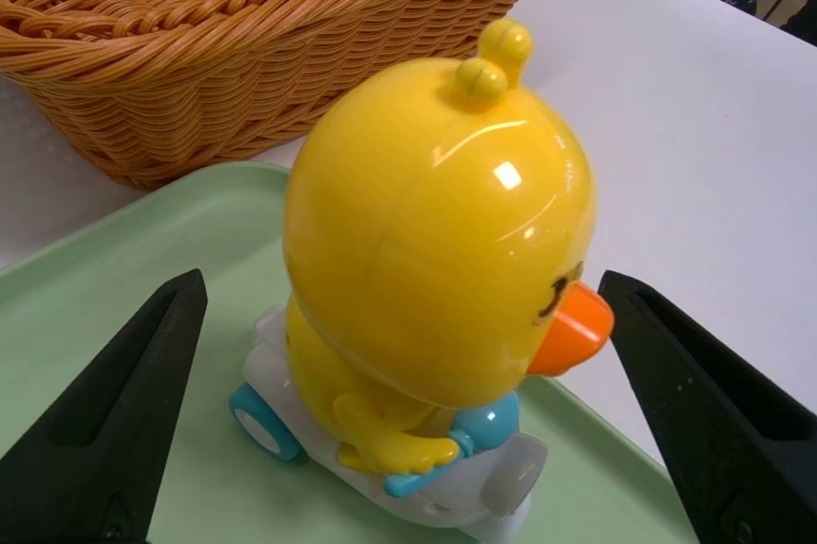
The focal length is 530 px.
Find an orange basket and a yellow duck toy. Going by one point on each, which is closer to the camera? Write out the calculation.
Orange basket: pixel (175, 83), depth: about 14.9 cm
Yellow duck toy: pixel (439, 217), depth: about 7.3 cm
Comparison: 7.3 < 14.9
Closer: yellow duck toy
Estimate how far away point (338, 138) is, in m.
0.08
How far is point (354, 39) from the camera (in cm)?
20.3
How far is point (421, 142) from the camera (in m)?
0.07
